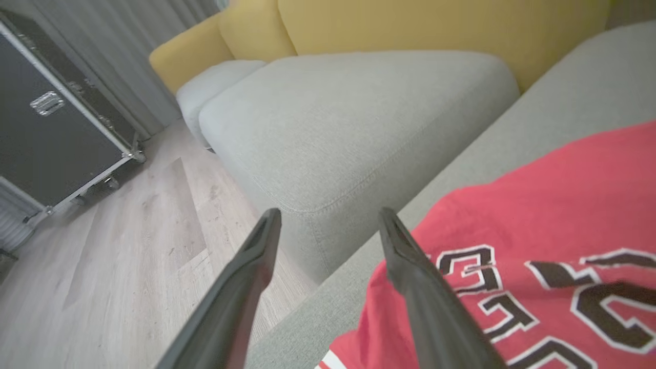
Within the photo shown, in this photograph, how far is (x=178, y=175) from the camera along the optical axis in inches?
63.13

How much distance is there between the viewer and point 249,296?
7.2 cm

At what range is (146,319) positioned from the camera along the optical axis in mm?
821

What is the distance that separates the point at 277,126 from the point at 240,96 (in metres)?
0.443

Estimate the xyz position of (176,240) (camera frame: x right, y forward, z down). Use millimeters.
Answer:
(-671, 1088, 192)

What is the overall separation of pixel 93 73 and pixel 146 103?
49.2 centimetres

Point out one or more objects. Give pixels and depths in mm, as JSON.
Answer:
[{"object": "garment", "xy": [538, 214], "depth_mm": 180}, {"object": "wood floor", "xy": [128, 246], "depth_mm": 1203}]

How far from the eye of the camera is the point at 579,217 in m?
0.165

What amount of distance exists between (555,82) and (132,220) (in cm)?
181.4

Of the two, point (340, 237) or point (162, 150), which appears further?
point (162, 150)

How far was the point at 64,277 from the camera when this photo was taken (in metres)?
1.242

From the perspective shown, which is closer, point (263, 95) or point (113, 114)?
point (263, 95)

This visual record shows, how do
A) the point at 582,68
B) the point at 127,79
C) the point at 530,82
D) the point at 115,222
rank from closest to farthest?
the point at 582,68
the point at 530,82
the point at 115,222
the point at 127,79

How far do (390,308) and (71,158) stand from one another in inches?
93.95

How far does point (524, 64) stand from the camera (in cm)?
51.9

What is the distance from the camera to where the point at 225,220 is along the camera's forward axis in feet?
3.452

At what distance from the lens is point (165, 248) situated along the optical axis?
1.072 metres

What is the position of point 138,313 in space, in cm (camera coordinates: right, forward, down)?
(-67.1, 85.5, 41.2)
